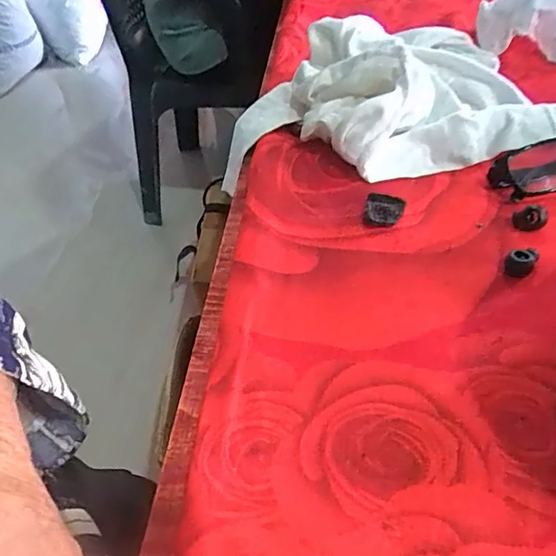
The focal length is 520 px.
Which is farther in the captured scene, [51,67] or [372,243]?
[51,67]

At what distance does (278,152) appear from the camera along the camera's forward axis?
0.41 metres

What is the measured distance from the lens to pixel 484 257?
0.30m

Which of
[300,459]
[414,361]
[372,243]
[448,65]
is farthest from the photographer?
[448,65]

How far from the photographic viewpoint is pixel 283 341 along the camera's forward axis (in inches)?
10.63

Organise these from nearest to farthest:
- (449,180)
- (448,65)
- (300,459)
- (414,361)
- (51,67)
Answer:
(300,459) → (414,361) → (449,180) → (448,65) → (51,67)

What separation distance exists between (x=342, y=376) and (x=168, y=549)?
105 mm

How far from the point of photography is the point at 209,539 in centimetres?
19.4

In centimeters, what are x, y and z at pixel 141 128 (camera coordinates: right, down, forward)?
(-28.0, -30.8, 108.6)

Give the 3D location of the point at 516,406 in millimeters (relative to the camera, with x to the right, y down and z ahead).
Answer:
(107, 58, 230)

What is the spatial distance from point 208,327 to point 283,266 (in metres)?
0.06

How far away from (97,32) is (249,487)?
197.9 cm

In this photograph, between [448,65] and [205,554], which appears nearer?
[205,554]

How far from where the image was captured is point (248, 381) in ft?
0.84

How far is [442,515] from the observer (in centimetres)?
19.8

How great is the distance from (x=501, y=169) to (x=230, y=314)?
0.21 meters

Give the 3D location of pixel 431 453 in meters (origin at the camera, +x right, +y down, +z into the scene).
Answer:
(0.065, 0.074, 0.216)

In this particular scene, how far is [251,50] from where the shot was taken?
0.88m

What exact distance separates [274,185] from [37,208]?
55.48 inches

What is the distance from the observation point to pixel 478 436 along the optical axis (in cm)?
22.0

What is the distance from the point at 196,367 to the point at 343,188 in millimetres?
166

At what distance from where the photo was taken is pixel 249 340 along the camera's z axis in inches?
10.82

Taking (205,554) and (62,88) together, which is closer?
(205,554)
